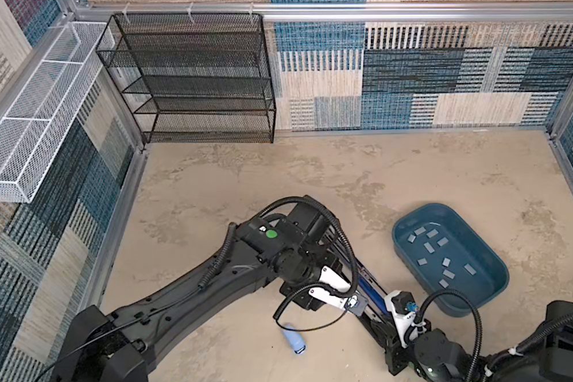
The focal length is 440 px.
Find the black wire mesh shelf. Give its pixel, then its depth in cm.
(186, 77), 112.3 cm
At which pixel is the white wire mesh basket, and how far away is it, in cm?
(5, 168), 71.2 cm
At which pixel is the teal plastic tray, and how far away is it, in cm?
(445, 251), 99.3 cm
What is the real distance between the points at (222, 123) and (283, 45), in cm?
31.3
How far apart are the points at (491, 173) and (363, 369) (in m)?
0.602
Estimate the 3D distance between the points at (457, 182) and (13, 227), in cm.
96.1
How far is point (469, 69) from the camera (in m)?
1.131
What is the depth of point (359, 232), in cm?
103.1
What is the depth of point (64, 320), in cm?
92.0
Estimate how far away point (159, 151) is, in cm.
121.6
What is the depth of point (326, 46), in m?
1.073
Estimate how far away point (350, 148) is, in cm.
120.4
